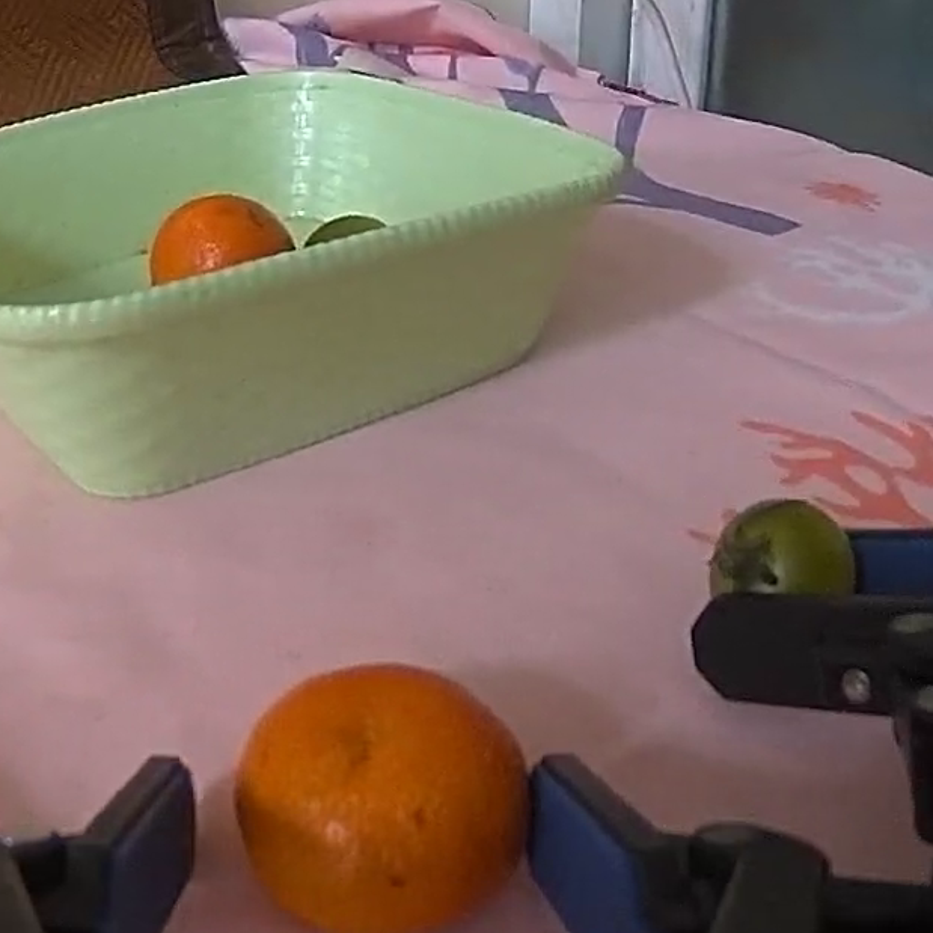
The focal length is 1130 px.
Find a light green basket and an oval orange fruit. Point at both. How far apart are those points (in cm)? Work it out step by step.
Light green basket: at (26, 229), depth ≈ 33.9 cm
Oval orange fruit: at (377, 801), depth ≈ 13.5 cm
Gap in the image plane ≈ 17.0 cm
Depth gap = 33.9 - 13.5 = 20.4 cm
Straight-line distance = √(gap in the image plane² + depth gap²) = √(17.0² + 20.4²) = 26.6 cm
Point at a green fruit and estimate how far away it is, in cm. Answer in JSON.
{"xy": [770, 549], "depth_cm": 18.4}
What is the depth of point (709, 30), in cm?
58.9
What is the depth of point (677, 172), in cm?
43.1
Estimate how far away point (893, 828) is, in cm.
16.9
